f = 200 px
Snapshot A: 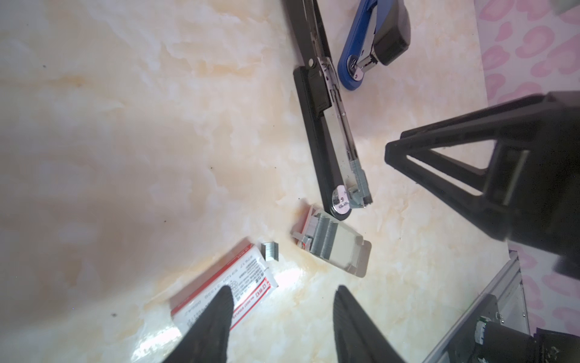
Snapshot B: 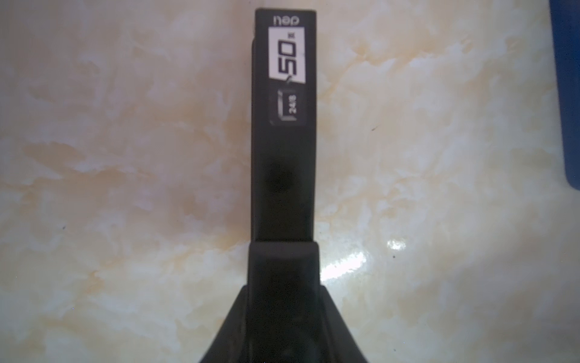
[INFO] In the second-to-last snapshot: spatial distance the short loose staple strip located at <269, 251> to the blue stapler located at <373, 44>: 8.5 inches
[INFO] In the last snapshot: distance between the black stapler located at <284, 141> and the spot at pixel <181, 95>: 2.9 inches
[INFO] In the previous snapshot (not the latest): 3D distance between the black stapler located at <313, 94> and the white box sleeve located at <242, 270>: 6.3 inches
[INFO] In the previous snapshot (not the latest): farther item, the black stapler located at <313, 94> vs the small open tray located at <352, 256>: The small open tray
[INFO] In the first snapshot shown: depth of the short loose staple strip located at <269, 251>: 6.9 inches
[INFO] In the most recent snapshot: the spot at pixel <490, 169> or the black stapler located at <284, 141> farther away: The spot at pixel <490, 169>
